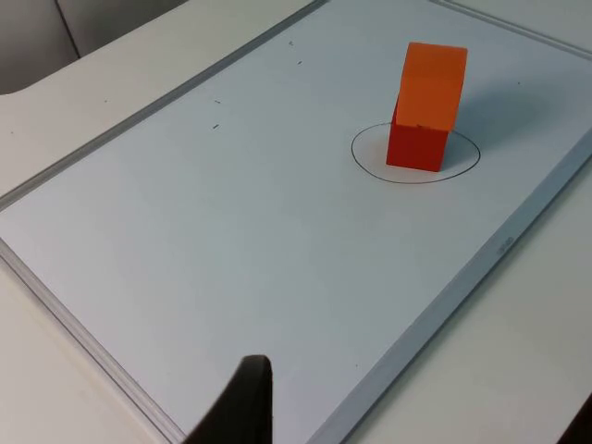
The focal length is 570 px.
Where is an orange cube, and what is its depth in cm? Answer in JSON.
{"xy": [434, 80], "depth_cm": 46.0}
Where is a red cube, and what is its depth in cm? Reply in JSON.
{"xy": [416, 148], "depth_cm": 51.4}
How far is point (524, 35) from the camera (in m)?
0.664
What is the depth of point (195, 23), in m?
0.746
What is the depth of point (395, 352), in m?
0.421
